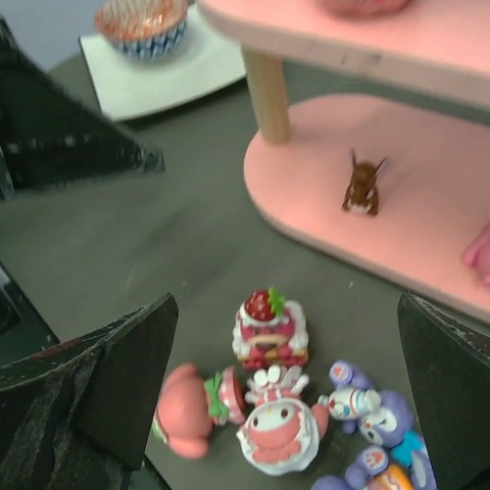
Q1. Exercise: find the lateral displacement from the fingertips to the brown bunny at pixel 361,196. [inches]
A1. Estimate: 2 in right.

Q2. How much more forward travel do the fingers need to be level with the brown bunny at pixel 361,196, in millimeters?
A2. 149 mm ahead.

